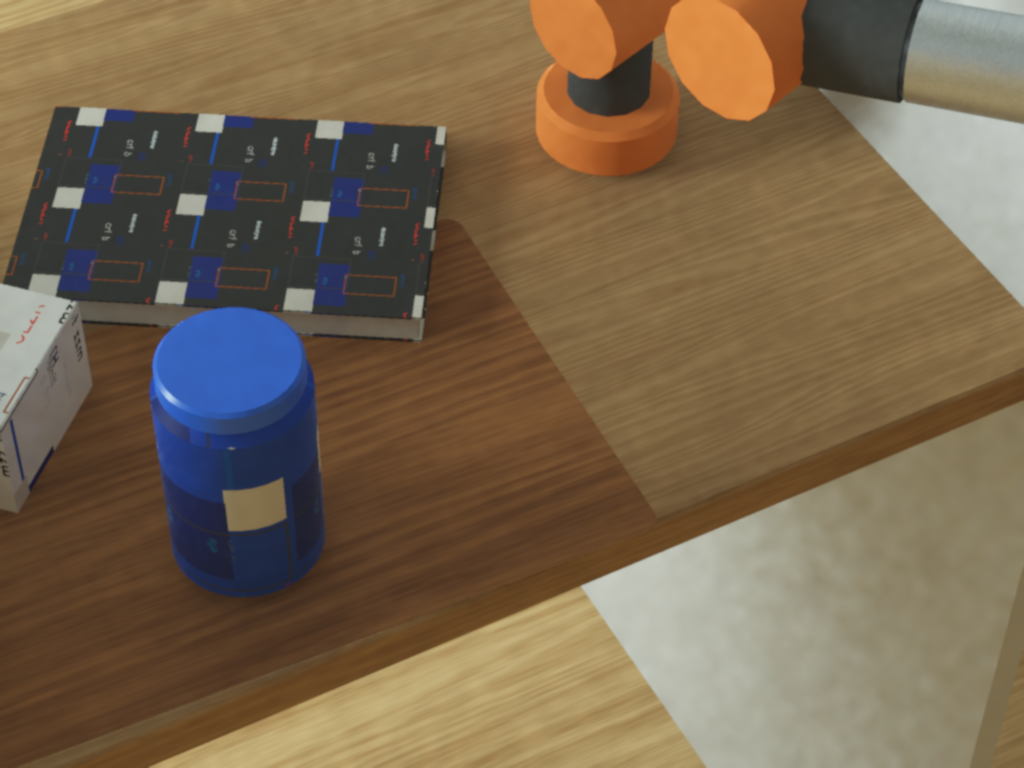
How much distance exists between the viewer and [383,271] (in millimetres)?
1377

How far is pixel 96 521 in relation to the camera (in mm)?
1276

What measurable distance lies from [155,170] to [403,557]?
31.5cm

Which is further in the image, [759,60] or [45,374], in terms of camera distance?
[45,374]

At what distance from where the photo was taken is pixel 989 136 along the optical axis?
1361 mm

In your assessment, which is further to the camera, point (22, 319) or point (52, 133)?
point (52, 133)

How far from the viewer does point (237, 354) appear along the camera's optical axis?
1166 millimetres

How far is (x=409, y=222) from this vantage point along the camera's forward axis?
1405 millimetres

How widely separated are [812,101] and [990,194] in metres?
0.17

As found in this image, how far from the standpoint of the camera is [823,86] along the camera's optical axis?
45.03 inches

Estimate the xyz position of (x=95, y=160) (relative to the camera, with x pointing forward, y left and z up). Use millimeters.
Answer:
(1438, 247, 132)

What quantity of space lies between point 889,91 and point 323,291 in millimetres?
379

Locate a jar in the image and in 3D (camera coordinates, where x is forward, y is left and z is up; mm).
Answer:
(239, 451), at (1153, 129, -32)

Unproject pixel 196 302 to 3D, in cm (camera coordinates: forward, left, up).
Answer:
(135.9, 17.7, 4.6)

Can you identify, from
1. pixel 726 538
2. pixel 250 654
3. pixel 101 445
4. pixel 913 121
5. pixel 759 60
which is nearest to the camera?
pixel 759 60

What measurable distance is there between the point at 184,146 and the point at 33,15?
1.44 meters

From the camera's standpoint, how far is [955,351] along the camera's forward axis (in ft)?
4.48

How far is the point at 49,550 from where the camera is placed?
1.26m
